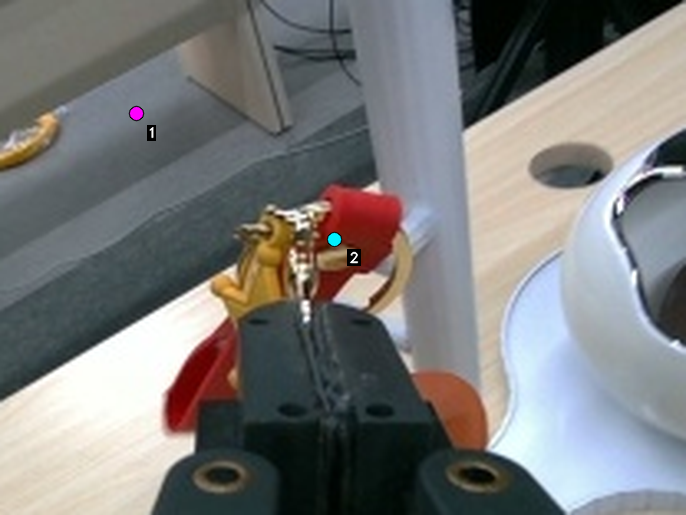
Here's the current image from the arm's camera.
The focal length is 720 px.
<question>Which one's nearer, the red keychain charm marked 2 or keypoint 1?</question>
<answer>The red keychain charm marked 2</answer>
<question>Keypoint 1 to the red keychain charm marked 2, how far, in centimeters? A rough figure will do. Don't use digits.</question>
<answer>Two hundred twelve centimetres</answer>
